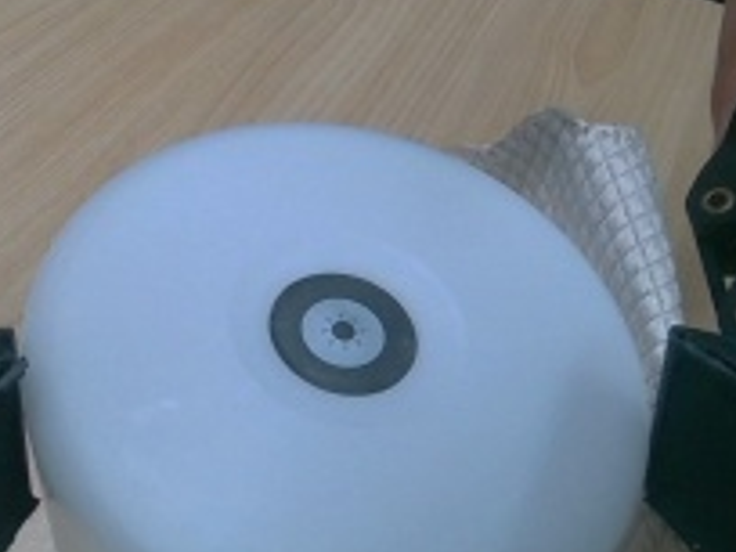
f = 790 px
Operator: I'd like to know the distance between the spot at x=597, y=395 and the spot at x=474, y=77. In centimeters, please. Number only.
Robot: 28.7
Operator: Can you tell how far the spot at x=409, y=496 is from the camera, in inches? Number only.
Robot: 3.1
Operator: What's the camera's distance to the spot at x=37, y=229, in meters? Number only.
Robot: 0.249
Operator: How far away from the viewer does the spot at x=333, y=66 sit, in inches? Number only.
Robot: 13.5
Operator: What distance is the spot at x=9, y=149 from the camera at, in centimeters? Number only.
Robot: 26.8
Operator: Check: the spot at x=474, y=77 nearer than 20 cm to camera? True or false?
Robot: false
